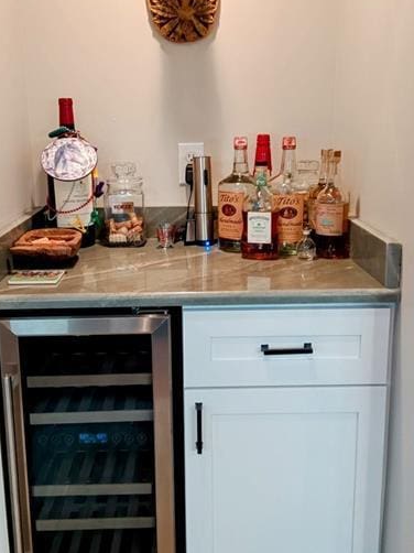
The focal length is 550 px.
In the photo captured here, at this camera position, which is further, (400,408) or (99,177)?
(99,177)

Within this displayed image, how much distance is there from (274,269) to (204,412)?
1.32 ft

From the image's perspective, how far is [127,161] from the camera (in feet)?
5.77

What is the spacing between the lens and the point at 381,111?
1323 millimetres

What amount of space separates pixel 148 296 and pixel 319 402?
480 mm

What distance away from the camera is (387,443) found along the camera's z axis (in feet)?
4.42

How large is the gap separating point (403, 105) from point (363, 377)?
0.62m

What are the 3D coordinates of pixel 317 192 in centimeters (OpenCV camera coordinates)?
(32, -25, 159)

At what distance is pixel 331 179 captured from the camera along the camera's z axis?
157 centimetres

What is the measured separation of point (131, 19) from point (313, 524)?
4.96 ft

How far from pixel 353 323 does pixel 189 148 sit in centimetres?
80

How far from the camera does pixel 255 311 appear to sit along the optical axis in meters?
1.26

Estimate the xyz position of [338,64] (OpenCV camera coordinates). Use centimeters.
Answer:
(41, -66, 167)

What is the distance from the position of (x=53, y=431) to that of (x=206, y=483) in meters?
0.40

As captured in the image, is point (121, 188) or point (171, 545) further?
point (121, 188)

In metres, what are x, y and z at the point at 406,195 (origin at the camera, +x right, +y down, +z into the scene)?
(0.43, -0.18, 1.18)

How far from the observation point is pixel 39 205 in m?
1.77

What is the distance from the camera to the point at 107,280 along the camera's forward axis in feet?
4.38

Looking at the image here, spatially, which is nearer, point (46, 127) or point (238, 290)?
point (238, 290)

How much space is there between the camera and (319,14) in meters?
1.67

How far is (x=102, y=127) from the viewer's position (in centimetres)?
173
